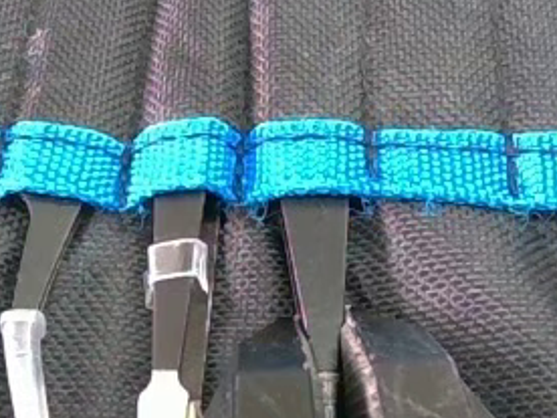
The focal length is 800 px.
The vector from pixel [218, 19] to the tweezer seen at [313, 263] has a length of 46 mm.
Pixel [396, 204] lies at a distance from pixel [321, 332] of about 22 mm.
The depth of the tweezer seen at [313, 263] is 100 mm.
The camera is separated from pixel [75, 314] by 100 mm.
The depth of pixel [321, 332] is 94 mm.
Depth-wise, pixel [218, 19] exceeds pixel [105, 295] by 23 mm.
